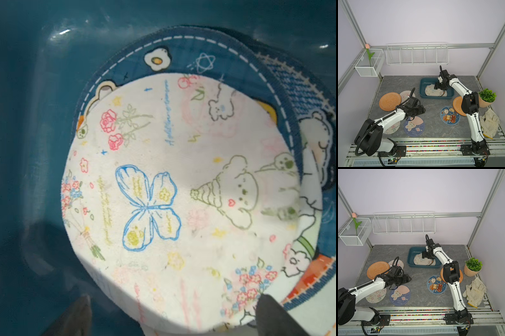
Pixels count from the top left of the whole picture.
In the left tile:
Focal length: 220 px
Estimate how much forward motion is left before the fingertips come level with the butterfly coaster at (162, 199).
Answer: 7.3 cm forward.
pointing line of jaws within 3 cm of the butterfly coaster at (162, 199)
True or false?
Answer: True.
